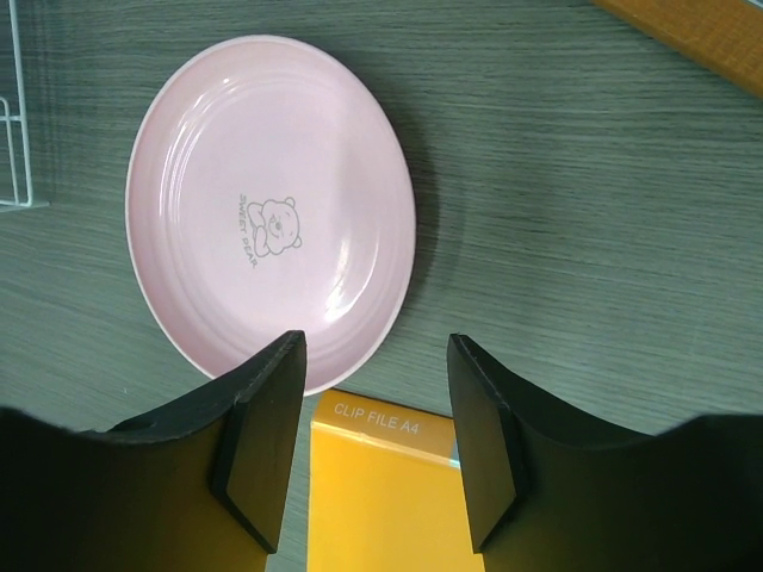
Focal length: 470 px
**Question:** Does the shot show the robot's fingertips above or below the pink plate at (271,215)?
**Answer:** Below.

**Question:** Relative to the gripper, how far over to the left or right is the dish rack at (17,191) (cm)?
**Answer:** 30.4 to the left

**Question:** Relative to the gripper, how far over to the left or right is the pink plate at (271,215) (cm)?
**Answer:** 6.4 to the left

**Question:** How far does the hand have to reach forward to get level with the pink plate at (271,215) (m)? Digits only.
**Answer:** 0.127

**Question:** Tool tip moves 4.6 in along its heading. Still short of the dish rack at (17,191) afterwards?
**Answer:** Yes.

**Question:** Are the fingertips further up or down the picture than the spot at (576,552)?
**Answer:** Up.

